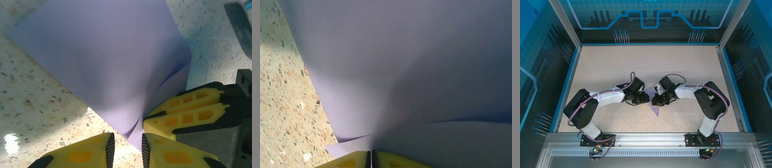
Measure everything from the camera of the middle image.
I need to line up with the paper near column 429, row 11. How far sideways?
14 mm to the right.
